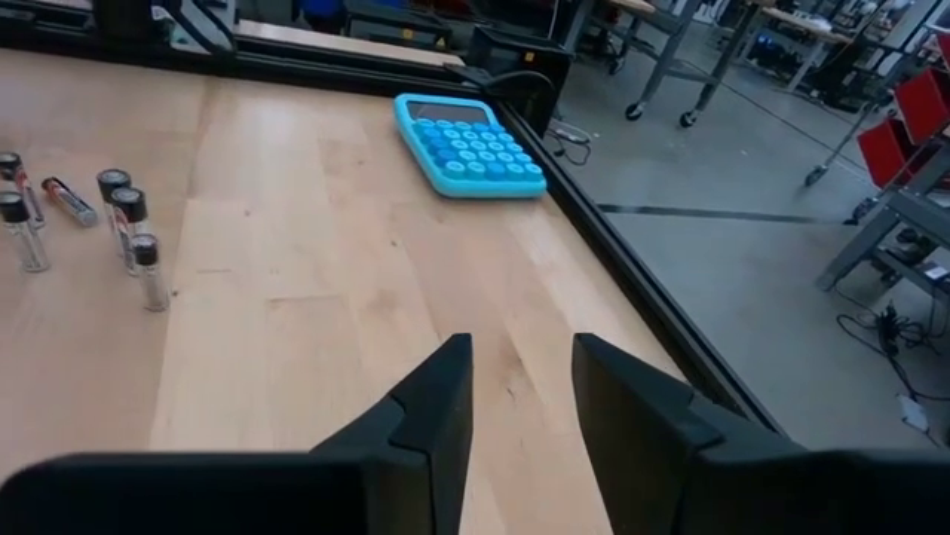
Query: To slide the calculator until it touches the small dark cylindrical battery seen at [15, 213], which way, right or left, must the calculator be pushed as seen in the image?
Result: Left.
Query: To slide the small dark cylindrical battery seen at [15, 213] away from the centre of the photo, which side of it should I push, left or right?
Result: Right.
